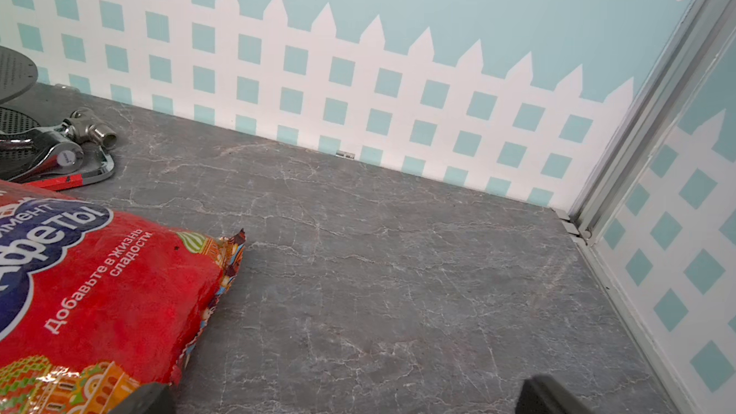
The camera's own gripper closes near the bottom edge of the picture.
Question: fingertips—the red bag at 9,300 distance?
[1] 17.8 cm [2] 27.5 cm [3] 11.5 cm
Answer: 1

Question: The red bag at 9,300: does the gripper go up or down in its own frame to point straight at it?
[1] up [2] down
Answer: 2

